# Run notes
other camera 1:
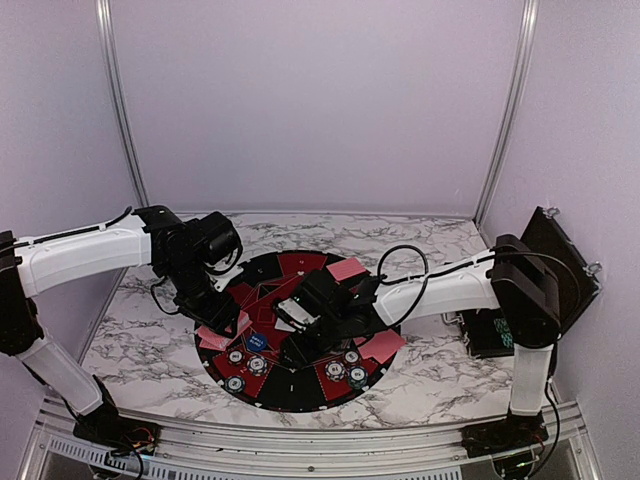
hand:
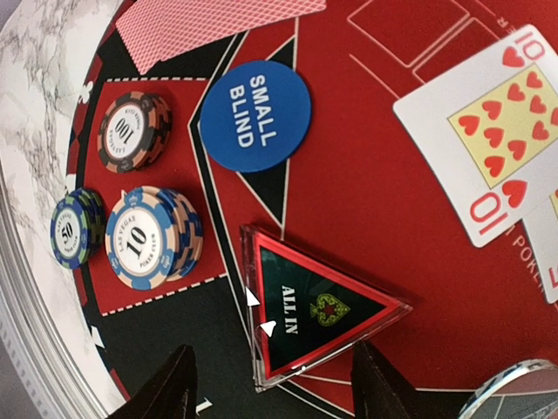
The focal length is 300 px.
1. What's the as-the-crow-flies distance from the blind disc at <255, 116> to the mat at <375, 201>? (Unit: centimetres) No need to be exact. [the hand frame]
Best guess: 6 cm.
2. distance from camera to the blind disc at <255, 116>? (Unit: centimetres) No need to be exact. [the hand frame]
Roughly 12 cm from the viewpoint.
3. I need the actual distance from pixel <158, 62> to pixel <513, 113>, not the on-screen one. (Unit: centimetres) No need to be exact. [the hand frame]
Best guess: 17 cm.
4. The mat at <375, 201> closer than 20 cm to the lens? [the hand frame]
yes
